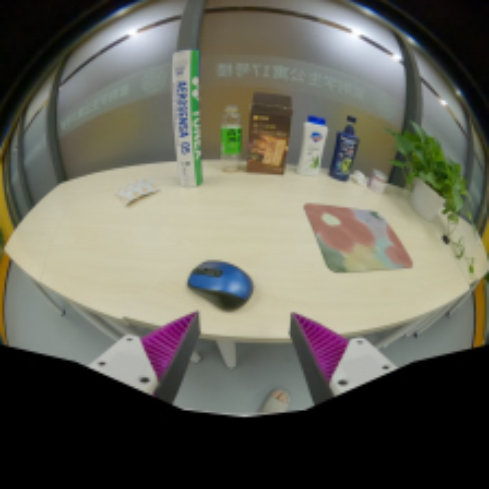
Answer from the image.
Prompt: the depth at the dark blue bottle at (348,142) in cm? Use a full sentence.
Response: The dark blue bottle at (348,142) lies at roughly 48.0 cm from the camera.

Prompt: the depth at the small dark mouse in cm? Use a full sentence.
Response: The small dark mouse lies at roughly 23.5 cm from the camera.

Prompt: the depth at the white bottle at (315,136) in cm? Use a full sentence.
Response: The white bottle at (315,136) lies at roughly 47.8 cm from the camera.

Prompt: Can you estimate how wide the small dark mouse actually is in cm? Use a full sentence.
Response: In reality, the small dark mouse is 5.5 cm wide.

